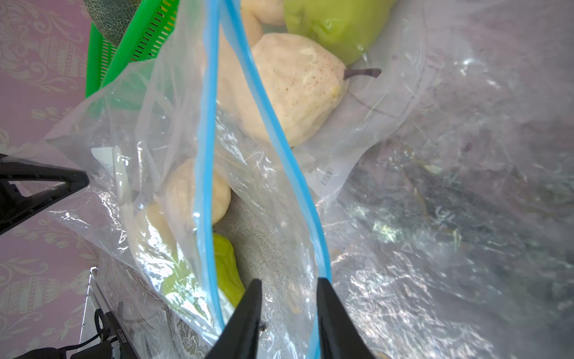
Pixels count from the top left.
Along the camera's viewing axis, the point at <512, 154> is 10.7 cm out.
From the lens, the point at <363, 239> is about 14.8 cm away.
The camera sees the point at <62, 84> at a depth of 51.0 cm.
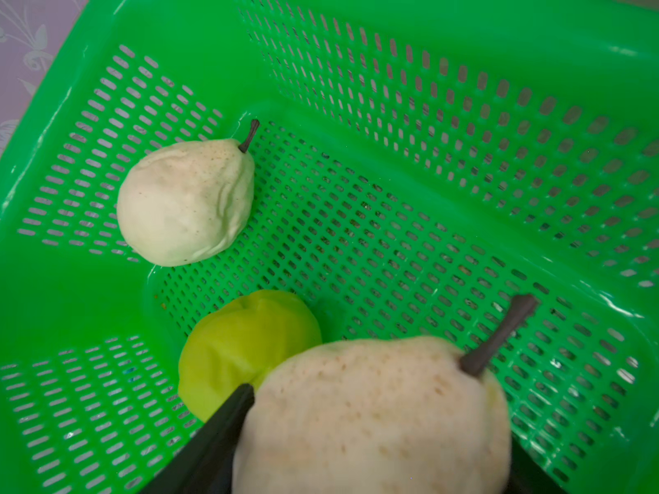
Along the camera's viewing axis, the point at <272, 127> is 22.0 cm out.
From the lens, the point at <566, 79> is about 7.2 cm away.
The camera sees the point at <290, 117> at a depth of 21.1 cm.
